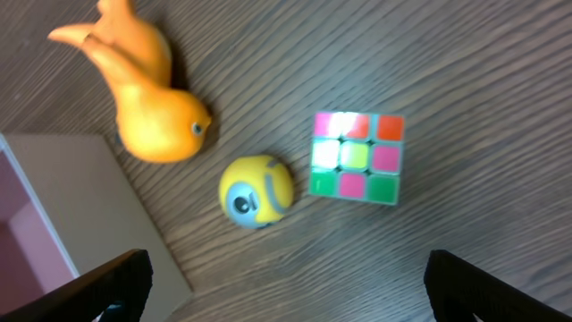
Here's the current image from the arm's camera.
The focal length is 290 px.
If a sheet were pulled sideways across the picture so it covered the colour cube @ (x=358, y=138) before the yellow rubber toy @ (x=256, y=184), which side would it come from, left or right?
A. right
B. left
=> A
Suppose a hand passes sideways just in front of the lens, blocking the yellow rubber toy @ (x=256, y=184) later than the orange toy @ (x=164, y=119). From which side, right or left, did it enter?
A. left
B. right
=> A
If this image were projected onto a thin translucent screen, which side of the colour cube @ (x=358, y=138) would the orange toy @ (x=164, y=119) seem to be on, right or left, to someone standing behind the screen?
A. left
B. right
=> B
